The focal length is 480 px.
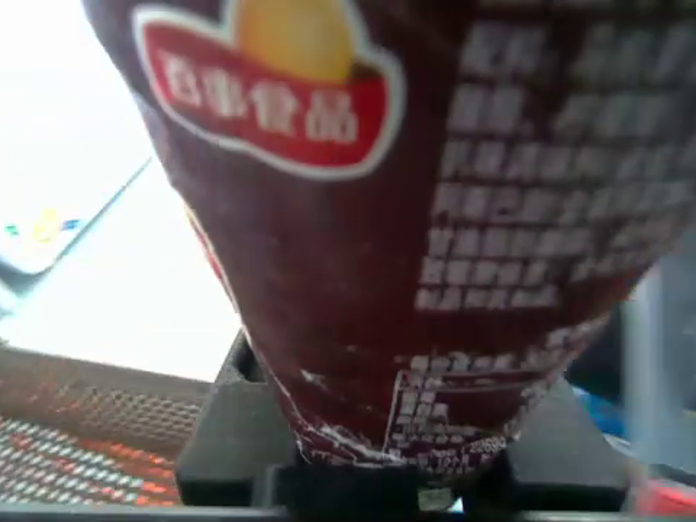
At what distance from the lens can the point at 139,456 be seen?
387 millimetres

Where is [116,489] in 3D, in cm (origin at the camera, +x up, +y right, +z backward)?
(-18.3, -18.6, -37.2)

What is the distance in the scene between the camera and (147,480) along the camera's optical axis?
37.5 cm

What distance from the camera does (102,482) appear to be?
37.7 cm

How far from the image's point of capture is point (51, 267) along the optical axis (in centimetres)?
149.9

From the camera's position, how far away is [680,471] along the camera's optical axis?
0.226m

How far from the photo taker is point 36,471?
388 mm

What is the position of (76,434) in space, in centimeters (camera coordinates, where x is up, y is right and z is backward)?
(-15.0, -23.6, -40.1)

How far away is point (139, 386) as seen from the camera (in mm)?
346

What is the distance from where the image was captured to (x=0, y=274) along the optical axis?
4.596ft

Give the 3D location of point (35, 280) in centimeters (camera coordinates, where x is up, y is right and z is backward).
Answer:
(-6.3, -100.0, -148.6)

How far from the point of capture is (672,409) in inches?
9.82
